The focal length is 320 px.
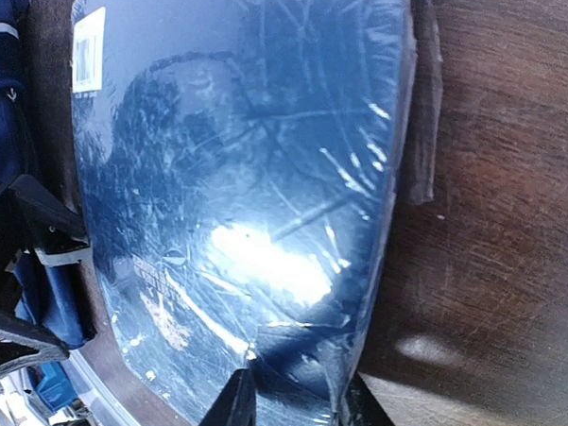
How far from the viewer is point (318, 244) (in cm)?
7.5

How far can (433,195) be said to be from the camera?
0.233 ft

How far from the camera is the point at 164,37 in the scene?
0.273 ft

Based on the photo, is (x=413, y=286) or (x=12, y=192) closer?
(x=413, y=286)

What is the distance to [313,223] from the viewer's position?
0.07 m

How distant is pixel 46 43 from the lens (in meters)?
0.19

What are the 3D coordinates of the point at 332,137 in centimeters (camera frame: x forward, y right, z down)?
(6.7, 1.0, -1.6)

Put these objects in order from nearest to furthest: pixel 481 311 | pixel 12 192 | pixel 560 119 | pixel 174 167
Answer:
1. pixel 560 119
2. pixel 481 311
3. pixel 174 167
4. pixel 12 192

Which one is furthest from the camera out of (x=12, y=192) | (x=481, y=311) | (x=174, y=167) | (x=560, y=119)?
(x=12, y=192)

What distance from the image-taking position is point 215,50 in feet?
0.25

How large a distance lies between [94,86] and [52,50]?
0.14 metres

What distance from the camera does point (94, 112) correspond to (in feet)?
0.38

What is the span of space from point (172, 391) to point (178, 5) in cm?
17.9

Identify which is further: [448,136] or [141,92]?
[141,92]

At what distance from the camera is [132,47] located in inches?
3.63

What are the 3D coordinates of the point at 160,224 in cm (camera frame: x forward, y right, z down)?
(10.6, -4.3, 0.4)

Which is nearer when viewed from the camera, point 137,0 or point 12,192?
point 137,0

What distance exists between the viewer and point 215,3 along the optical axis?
0.07m

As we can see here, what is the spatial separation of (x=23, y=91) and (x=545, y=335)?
1.253ft

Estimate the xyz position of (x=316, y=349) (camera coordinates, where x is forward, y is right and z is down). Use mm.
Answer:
(82, 9, 37)

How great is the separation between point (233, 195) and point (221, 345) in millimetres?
56

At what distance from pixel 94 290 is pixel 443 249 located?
10.23 inches
